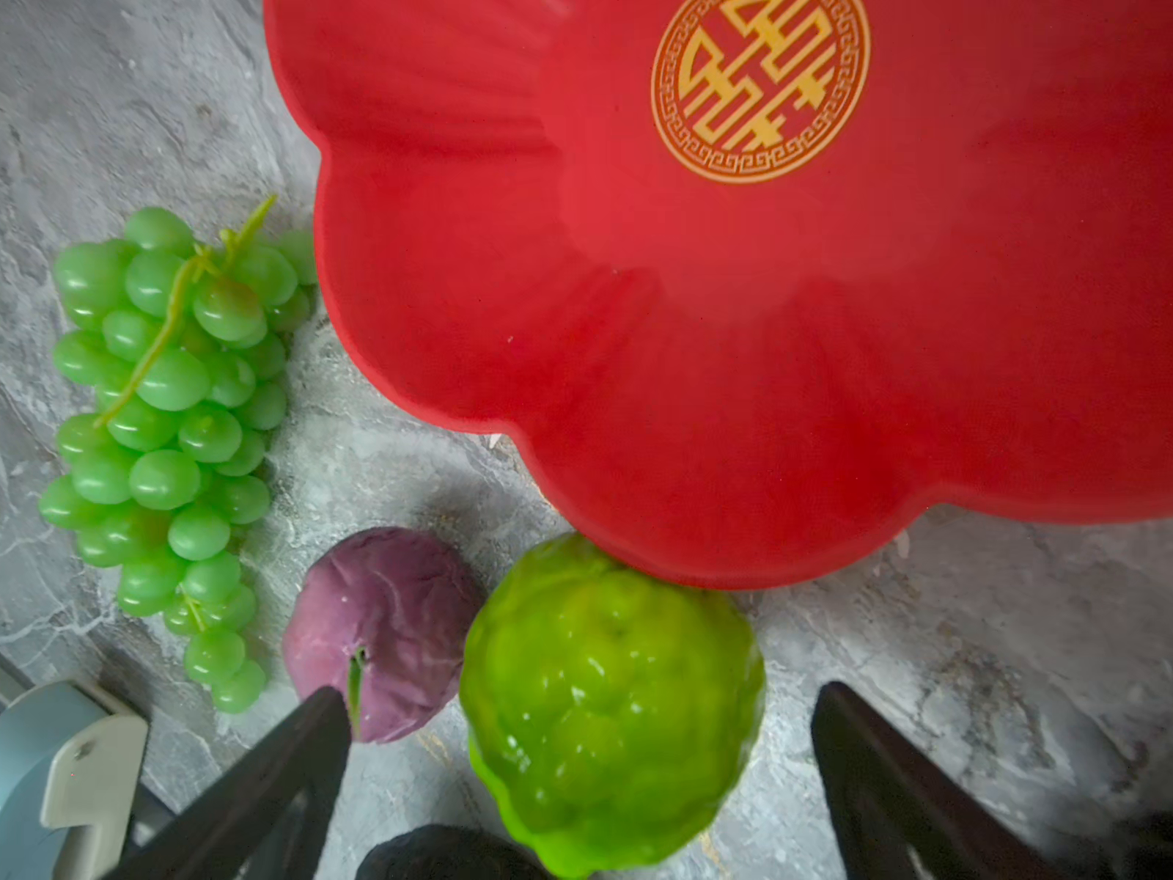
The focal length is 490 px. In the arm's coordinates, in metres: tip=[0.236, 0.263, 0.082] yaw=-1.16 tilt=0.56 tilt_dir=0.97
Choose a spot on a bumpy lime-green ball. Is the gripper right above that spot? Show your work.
Bumpy lime-green ball: pixel (613, 680)
Where the gripper would land: (570, 712)
Offset right in the image ≈ 0.008 m
Offset up in the image ≈ 0.006 m
Image right, in the arm's axes = (cos(yaw), sin(yaw)) = (cos(-1.16), sin(-1.16)) = (0.399, -0.917)
Image up, in the arm's axes = (-sin(yaw), cos(yaw)) = (0.917, 0.399)
Move = offset right * image right + offset up * image up = 0.008 * (0.399, -0.917) + 0.006 * (0.917, 0.399) = (0.009, -0.005) m
Goal = tip + move = (0.236, 0.263) + (0.009, -0.005) = (0.245, 0.258) m
Length of the move = sqrt(0.009^2 + (-0.005)^2) = 0.010 m
Lined up (within 0.02 m)? 0.010 < 0.02, so yes
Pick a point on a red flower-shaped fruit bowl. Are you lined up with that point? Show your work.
Red flower-shaped fruit bowl: pixel (823, 267)
Where the gripper would land: (570, 712)
Offset right in the image ≈ 0.054 m
Offset up in the image ≈ 0.093 m
Image right, in the arm's axes = (cos(yaw), sin(yaw)) = (cos(-1.16), sin(-1.16)) = (0.399, -0.917)
Image up, in the arm's axes = (-sin(yaw), cos(yaw)) = (0.917, 0.399)
Move = offset right * image right + offset up * image up = 0.054 * (0.399, -0.917) + 0.093 * (0.917, 0.399) = (0.107, -0.012) m
Goal = tip + move = (0.236, 0.263) + (0.107, -0.012) = (0.343, 0.251) m
Length of the move = sqrt(0.107^2 + (-0.012)^2) = 0.108 m
Lined up (within 0.02 m)? 0.108 >= 0.02, so no
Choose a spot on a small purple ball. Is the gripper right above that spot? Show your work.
Small purple ball: pixel (388, 600)
Where the gripper would land: (570, 712)
Offset right in the image ≈ -0.063 m
Offset up in the image ≈ 0.007 m
Image right, in the arm's axes = (cos(yaw), sin(yaw)) = (cos(-1.16), sin(-1.16)) = (0.399, -0.917)
Image up, in the arm's axes = (-sin(yaw), cos(yaw)) = (0.917, 0.399)
Move = offset right * image right + offset up * image up = -0.063 * (0.399, -0.917) + 0.007 * (0.917, 0.399) = (-0.019, 0.061) m
Goal = tip + move = (0.236, 0.263) + (-0.019, 0.061) = (0.217, 0.324) m
Length of the move = sqrt((-0.019)^2 + 0.061^2) = 0.064 m
Lined up (within 0.02 m)? 0.064 >= 0.02, so no
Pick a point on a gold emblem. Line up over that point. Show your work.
Gold emblem: pixel (759, 65)
Where the gripper would land: (570, 712)
Offset right in the image ≈ 0.037 m
Offset up in the image ≈ 0.150 m
Image right, in the arm's axes = (cos(yaw), sin(yaw)) = (cos(-1.16), sin(-1.16)) = (0.399, -0.917)
Image up, in the arm's axes = (-sin(yaw), cos(yaw)) = (0.917, 0.399)
Move = offset right * image right + offset up * image up = 0.037 * (0.399, -0.917) + 0.150 * (0.917, 0.399) = (0.152, 0.026) m
Goal = tip + move = (0.236, 0.263) + (0.152, 0.026) = (0.388, 0.289) m
Length of the move = sqrt(0.152^2 + 0.026^2) = 0.154 m
Lined up before the move (within 0.02 m)? 0.154 >= 0.02, so no
